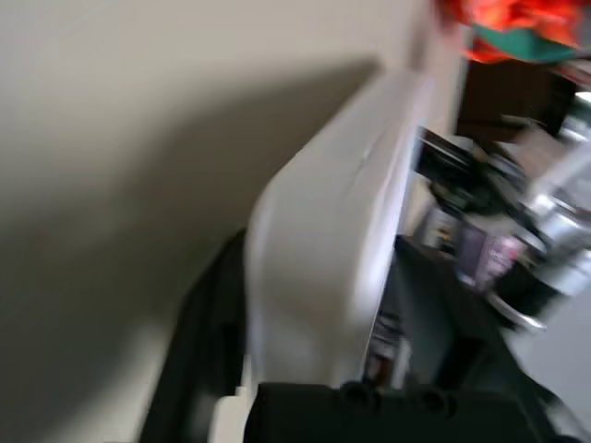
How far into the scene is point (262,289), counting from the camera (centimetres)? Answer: 8.5 centimetres
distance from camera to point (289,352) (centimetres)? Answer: 8.6 centimetres
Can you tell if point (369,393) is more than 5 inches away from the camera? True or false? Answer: false
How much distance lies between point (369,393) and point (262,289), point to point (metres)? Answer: 0.034 metres
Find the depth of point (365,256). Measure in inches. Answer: 3.1 inches
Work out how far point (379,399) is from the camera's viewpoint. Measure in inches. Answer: 2.4 inches
